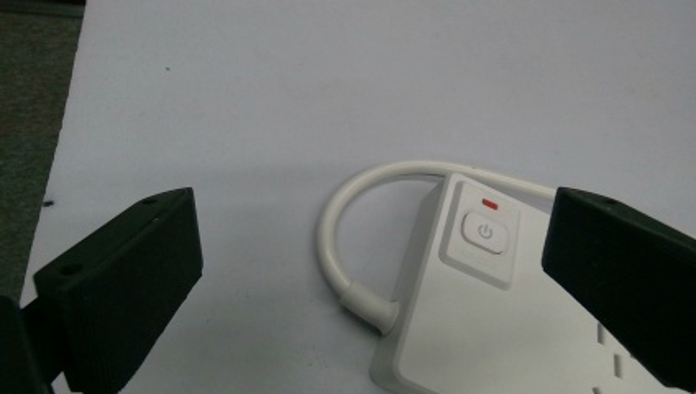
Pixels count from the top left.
- what length is the power button
- 1.8 cm
- what's the real distance the power strip at (494, 334) to the power button at (485, 232)
- 3.7 cm
